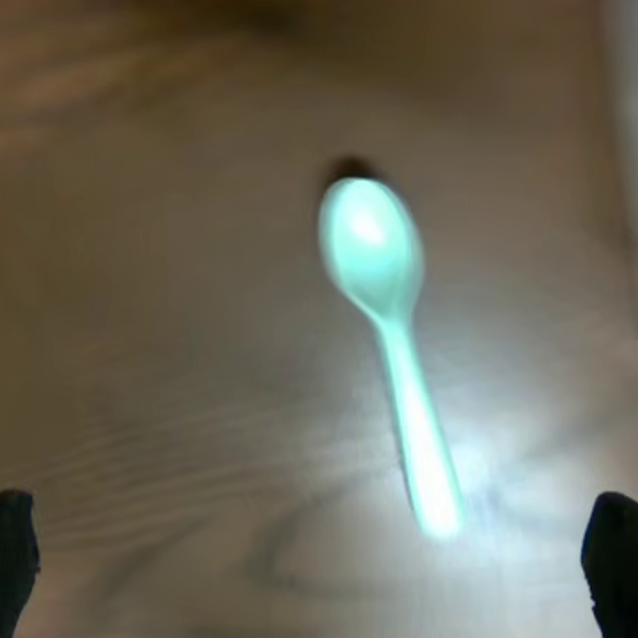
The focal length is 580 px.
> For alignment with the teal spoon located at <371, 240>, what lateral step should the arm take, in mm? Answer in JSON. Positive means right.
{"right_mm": 28}
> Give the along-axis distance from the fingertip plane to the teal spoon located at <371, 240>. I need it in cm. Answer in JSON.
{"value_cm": 14.4}
